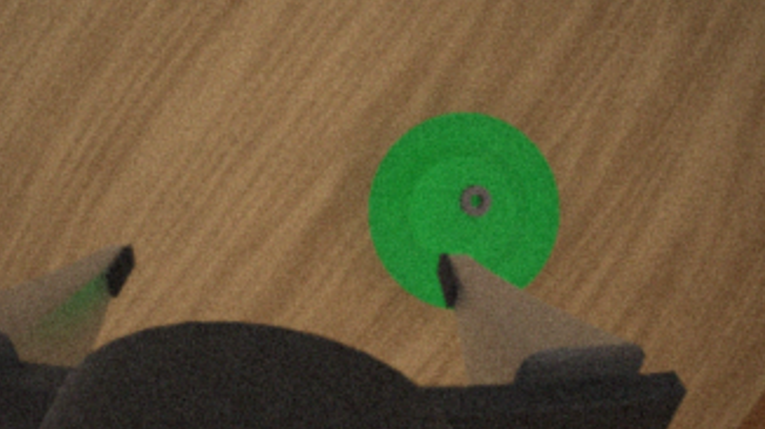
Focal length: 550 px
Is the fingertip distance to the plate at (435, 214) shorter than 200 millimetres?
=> no
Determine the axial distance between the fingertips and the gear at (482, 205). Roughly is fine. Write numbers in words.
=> two hundred sixty millimetres
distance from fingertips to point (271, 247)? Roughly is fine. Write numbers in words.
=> three hundred four millimetres
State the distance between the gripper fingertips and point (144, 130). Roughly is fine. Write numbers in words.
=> three hundred forty-three millimetres
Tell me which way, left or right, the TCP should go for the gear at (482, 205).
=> right
